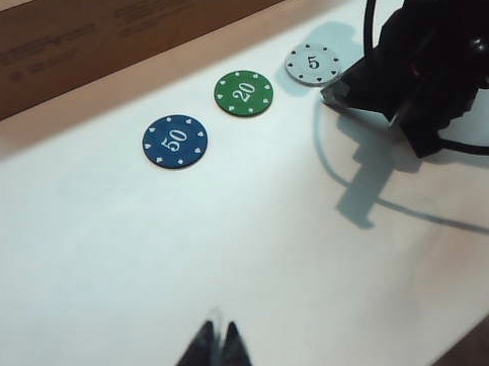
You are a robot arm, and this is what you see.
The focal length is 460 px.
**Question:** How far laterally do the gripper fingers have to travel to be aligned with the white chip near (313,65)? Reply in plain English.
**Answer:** The arm's lateral step to align the jaws with the white chip near (313,65) is 1.6 inches to the right.

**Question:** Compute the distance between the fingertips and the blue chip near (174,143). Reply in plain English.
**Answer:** From the end effector fingertips to the blue chip near (174,143) it is 7.5 inches.

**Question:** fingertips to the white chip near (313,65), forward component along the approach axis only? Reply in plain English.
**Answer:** Projected onto the approach axis, the distance from the fingertips to the white chip near (313,65) comes to 9.6 inches.

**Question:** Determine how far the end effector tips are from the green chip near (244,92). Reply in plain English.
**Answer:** The distance from the fingertips to the green chip near (244,92) is 8.7 inches.

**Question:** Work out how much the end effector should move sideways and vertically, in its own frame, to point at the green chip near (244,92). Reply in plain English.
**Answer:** The in-plane displacement from the gripper axis to the green chip near (244,92) amounts to 0.2 inches to the left and 1.1 inches down.

